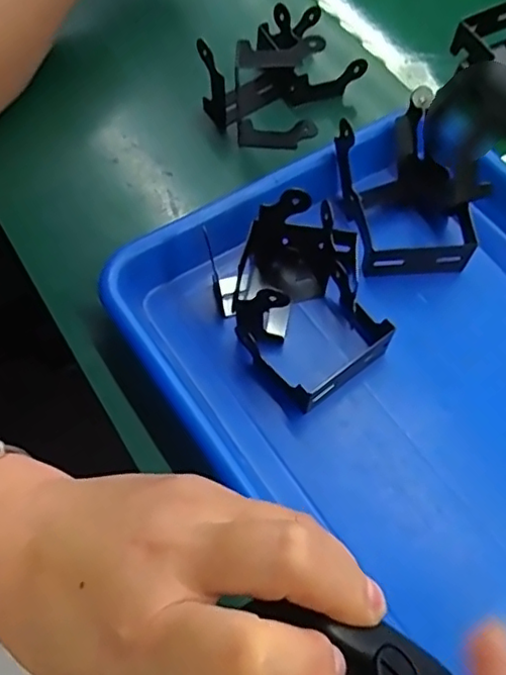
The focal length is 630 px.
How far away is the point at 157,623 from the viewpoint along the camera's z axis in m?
0.164

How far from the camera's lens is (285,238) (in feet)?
1.162

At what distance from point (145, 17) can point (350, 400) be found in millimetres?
363

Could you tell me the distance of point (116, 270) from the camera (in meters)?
0.331

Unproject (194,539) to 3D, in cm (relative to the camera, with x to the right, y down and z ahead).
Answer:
(-1.7, 5.8, 17.7)

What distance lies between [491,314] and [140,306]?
19.9 centimetres

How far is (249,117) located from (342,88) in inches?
2.75

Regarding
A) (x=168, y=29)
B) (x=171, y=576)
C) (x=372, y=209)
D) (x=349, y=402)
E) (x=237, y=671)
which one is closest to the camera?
(x=237, y=671)

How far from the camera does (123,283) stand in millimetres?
334

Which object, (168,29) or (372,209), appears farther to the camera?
(168,29)

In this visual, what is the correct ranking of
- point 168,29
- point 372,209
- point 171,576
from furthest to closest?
point 168,29 → point 372,209 → point 171,576

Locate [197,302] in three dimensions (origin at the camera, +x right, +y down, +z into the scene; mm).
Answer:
(-31, -20, 353)

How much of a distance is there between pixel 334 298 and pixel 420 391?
6.9 centimetres

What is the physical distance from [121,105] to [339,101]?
15.9cm

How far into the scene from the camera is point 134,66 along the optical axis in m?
0.488

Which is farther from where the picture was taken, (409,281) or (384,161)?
(384,161)

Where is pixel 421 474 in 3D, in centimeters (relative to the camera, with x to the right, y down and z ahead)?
(8.2, 6.7, 30.5)

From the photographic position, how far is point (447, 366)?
0.343m

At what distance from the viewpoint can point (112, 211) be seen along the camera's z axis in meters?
0.384

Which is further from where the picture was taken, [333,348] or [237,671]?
[333,348]

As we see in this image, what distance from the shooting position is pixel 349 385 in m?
0.332

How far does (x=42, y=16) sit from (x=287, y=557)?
1.278 ft

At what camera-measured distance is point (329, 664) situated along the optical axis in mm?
165
